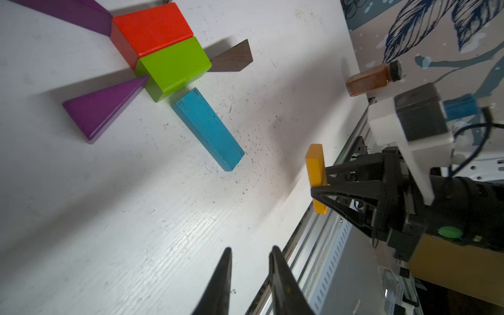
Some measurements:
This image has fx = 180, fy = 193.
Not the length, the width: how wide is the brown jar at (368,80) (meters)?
It's about 0.049m across.
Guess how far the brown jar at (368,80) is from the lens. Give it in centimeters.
About 43.3cm from the camera.
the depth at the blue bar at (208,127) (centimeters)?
Looks like 19.2cm.
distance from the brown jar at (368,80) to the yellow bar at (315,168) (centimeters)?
My estimate is 35.3cm.
